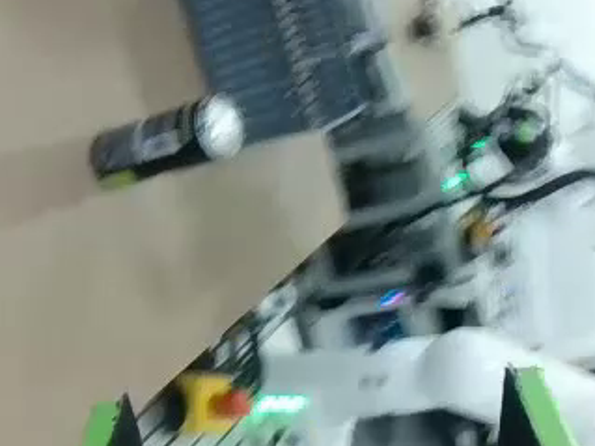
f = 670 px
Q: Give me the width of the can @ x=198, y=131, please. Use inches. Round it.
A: Approximately 2 in.
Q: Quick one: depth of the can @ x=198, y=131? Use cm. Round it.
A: Around 57 cm.
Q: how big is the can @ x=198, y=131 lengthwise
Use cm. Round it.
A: Approximately 15 cm.
